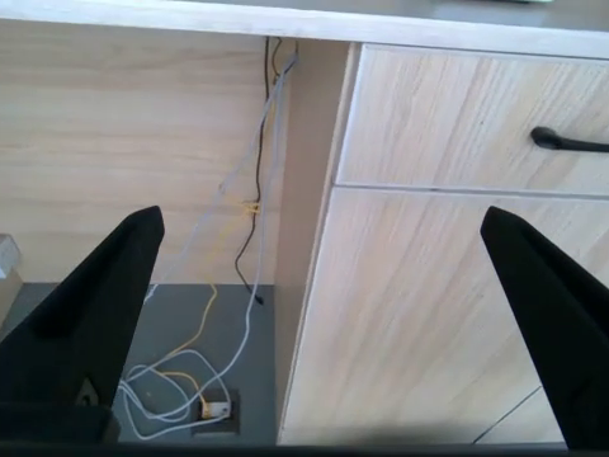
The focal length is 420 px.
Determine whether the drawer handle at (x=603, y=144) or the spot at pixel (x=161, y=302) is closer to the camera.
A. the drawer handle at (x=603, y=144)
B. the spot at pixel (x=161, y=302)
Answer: A
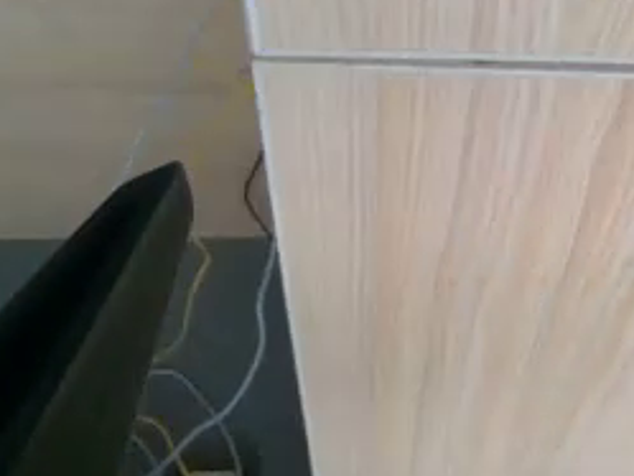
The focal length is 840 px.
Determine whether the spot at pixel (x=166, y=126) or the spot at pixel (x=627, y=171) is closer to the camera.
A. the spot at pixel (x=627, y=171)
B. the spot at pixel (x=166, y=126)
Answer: A
